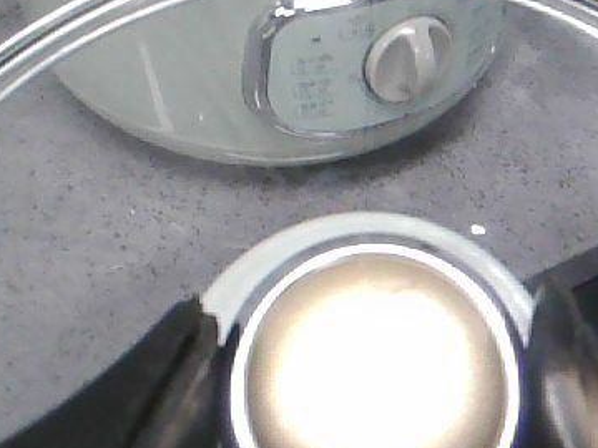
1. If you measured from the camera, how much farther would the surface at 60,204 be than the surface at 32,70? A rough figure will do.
Around 191 millimetres
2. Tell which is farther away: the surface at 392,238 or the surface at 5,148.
The surface at 5,148
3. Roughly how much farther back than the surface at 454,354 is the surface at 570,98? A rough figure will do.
Around 310 millimetres
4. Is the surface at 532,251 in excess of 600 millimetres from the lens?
No
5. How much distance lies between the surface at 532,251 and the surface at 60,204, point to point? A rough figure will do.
Around 217 millimetres
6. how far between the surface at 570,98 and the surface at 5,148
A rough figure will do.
Around 285 millimetres
